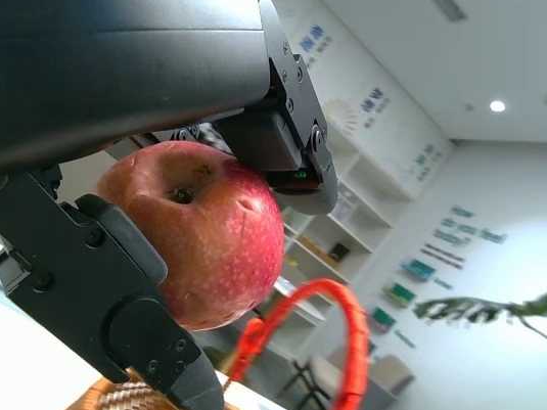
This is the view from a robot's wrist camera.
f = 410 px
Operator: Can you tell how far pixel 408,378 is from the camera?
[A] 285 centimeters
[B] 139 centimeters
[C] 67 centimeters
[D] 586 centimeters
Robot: A
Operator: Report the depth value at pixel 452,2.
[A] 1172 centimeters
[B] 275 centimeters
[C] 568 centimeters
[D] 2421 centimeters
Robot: B
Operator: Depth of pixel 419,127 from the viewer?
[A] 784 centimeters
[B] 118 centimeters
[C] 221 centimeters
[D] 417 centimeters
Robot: D
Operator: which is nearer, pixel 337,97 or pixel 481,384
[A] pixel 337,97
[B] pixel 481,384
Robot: B
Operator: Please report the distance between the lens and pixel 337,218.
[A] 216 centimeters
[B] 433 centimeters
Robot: B
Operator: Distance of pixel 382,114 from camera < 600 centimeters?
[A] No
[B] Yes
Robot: B
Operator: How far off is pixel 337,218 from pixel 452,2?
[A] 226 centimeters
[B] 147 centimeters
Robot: A
